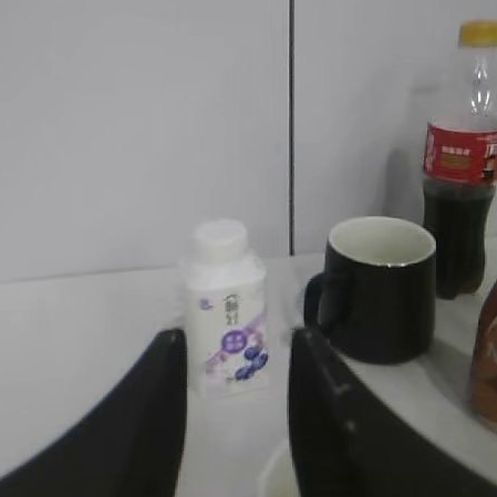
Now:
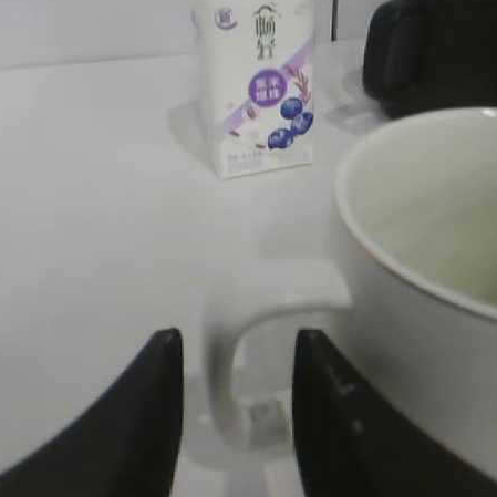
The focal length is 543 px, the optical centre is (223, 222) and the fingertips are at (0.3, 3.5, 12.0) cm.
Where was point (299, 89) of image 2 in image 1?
[257, 340]
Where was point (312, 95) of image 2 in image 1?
[265, 343]
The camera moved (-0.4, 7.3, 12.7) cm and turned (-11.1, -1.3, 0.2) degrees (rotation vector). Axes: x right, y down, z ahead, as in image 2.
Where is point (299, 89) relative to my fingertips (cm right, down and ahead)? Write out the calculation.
Same point in image 1: (257, 340)
Lens distortion: small
Without the rotation = (257, 340) rotated by (11.1, 1.3, -0.2) degrees = (269, 233)
Shift in y = 233 − 89 = 144 px
Pixels from centre = 233 − 222 = 11 px
Depth = (focal length × move down − pixels from centre × move ahead) ÷ shift = (543 × 7.3 − 11 × 12.7) ÷ 144 = (3963.9 − 139.7) ÷ 144 = 3824.2 ÷ 144 = 26.6 cm
Right of the camera = (x − centre x) × depth ÷ focal length = (299 − 223) × 26.6 ÷ 543 = 3.7 cm
Down from the camera = (y − centre y) × depth ÷ focal length = (89 − 222) × 26.6 ÷ 543 = -6.5 cm
Offset = (right, down, depth) − fingertips = (3.7, -6.5, 26.6) − (0.3, 3.5, 12.0) = (3.4, -10.0, 14.6) cm
If I closed now, would that point be between the fingertips? no
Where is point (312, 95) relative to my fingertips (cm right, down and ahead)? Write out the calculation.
Same point in image 1: (265, 343)
Lens distortion: small
Without the rotation = (265, 343) rotated by (11.1, 1.3, -0.2) degrees = (277, 236)
Shift in y = 236 − 95 = 141 px
Pixels from centre = 236 − 222 = 14 px
Depth = (focal length × move down − pixels from centre × move ahead) ÷ shift = (543 × 7.3 − 14 × 12.7) ÷ 141 = (3963.9 − 177.8) ÷ 141 = 3786.1 ÷ 141 = 26.9 cm
Right of the camera = (x − centre x) × depth ÷ focal length = (312 − 223) × 26.9 ÷ 543 = 4.4 cm
Down from the camera = (y − centre y) × depth ÷ focal length = (95 − 222) × 26.9 ÷ 543 = -6.3 cm
Offset = (right, down, depth) − fingertips = (4.4, -6.3, 26.9) − (0.3, 3.5, 12.0) = (4.1, -9.8, 14.9) cm
If I closed now, would that point be between the fingertips? no
